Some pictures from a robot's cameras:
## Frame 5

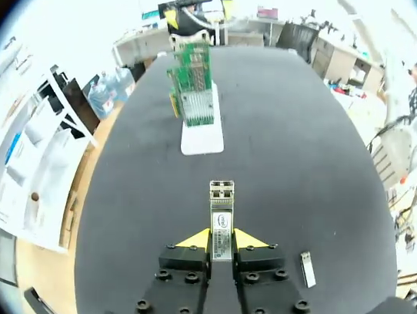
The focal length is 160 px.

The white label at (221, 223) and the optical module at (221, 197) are 2 centimetres apart.
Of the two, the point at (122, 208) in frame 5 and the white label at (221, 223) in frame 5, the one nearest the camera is the white label at (221, 223) in frame 5.
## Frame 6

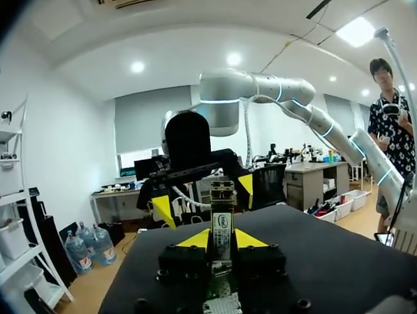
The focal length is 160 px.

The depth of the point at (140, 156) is 314 centimetres.
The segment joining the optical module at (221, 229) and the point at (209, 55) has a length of 255 centimetres.
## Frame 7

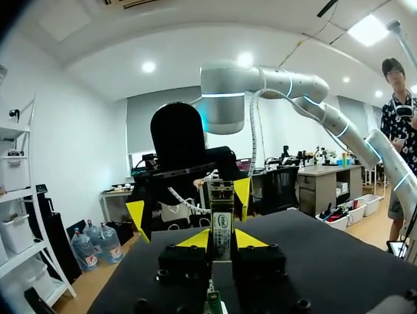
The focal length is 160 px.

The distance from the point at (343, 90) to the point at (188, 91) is 391 centimetres.
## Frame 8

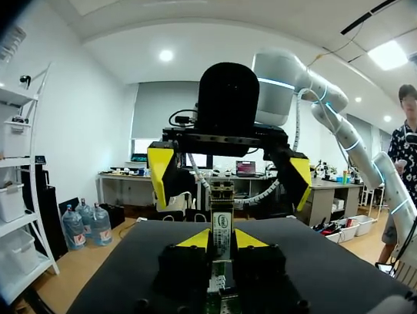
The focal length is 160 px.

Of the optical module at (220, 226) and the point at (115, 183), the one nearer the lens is the optical module at (220, 226).
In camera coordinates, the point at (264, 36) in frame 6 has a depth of 160 centimetres.
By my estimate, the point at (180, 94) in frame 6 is 315 centimetres from the camera.
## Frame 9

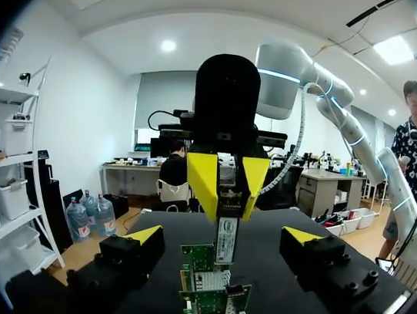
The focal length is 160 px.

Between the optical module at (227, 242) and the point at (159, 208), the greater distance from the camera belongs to the point at (159, 208).
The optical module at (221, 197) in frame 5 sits 10 centimetres from the camera.
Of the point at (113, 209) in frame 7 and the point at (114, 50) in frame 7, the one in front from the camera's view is the point at (114, 50) in frame 7.
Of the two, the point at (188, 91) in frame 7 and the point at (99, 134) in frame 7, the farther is the point at (188, 91) in frame 7.
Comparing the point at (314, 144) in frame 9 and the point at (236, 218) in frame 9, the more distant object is the point at (314, 144) in frame 9.
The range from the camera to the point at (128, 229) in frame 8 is 196 centimetres.
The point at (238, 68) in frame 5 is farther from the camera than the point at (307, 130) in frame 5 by 18 centimetres.
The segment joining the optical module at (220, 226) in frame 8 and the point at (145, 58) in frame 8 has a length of 278 centimetres.
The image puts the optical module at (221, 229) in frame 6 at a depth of 10 centimetres.
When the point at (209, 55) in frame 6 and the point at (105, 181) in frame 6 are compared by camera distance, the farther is the point at (105, 181) in frame 6.
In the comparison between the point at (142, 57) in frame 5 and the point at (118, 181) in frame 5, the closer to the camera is the point at (118, 181) in frame 5.
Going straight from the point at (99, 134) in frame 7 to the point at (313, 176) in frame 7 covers 340 centimetres.
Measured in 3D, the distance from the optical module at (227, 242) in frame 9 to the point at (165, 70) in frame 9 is 350 centimetres.
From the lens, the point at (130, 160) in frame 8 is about 313 centimetres away.
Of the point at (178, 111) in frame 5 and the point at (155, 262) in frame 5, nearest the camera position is the point at (155, 262) in frame 5.
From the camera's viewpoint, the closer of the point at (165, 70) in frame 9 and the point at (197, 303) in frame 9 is the point at (197, 303) in frame 9.
